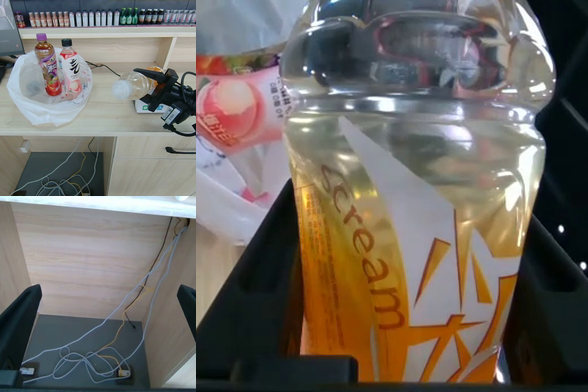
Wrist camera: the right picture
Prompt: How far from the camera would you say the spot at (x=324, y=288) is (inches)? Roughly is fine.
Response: 3 in

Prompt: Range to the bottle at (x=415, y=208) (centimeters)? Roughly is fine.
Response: 8 cm

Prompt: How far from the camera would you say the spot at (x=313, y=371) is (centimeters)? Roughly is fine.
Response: 6 cm

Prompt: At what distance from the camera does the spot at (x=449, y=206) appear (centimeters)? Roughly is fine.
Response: 8 cm

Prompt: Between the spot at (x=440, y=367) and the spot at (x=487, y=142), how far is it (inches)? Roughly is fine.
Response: 2 in

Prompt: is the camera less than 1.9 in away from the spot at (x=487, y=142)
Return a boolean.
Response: false

